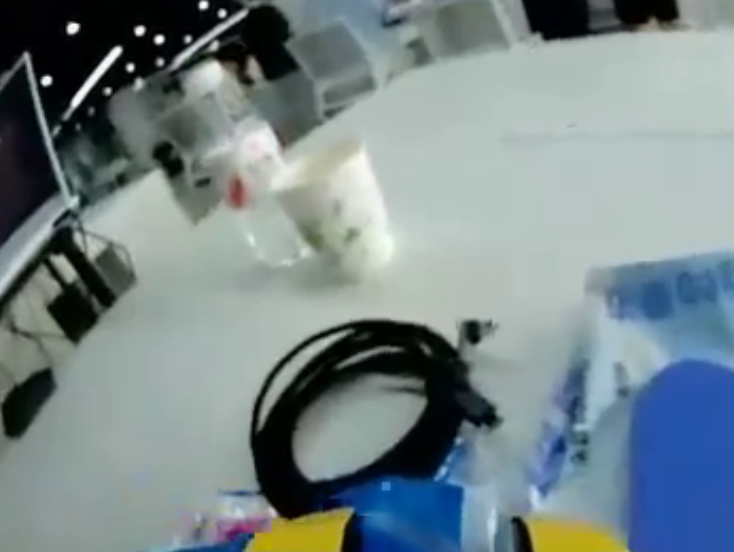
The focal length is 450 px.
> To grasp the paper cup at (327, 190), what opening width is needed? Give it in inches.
2.2 inches
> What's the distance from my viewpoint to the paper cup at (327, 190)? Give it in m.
0.252 metres
